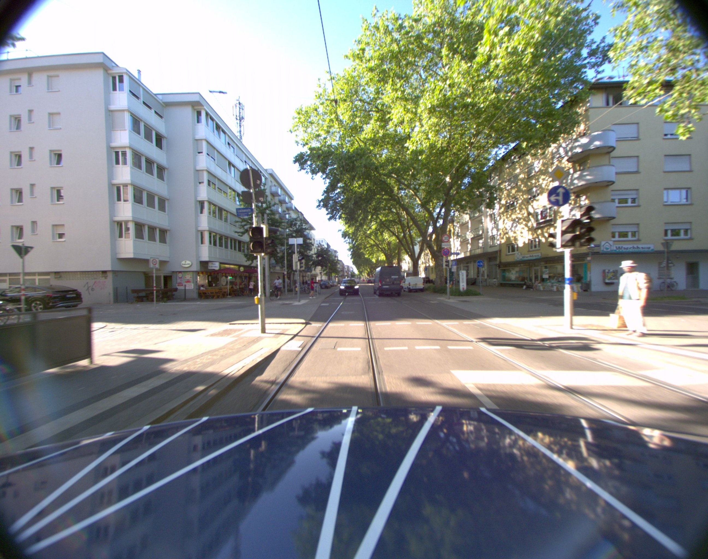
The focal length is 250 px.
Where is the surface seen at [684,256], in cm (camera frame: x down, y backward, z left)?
(-210, -2009, -2662)

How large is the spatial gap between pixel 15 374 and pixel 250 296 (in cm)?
2276

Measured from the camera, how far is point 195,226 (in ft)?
71.1

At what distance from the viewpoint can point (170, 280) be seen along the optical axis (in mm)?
21930

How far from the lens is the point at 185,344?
258 inches

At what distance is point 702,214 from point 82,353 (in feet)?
120

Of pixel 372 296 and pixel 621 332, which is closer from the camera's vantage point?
pixel 621 332

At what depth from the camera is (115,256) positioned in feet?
59.7

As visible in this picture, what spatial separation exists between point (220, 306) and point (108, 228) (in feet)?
33.9

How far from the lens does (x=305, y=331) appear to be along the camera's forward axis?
26.9 feet

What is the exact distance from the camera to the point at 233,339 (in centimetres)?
709

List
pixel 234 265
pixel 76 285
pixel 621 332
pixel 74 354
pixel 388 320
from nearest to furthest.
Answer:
pixel 74 354
pixel 621 332
pixel 388 320
pixel 76 285
pixel 234 265

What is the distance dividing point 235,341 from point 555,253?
9407 mm

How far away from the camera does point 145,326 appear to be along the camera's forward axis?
9586 mm

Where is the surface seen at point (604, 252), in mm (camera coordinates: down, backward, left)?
(-2312, -19362, -19382)

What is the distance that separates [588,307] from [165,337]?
59.5 ft

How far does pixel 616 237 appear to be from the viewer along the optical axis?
20231 millimetres

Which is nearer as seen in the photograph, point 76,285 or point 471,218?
point 76,285

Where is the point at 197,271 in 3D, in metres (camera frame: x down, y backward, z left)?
(-0.92, -21.93, 13.96)

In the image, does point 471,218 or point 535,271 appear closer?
point 535,271

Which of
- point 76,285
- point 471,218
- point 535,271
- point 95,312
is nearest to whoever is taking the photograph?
point 95,312

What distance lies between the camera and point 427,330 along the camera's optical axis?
7.90 meters

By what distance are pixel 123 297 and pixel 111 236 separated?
4.53m
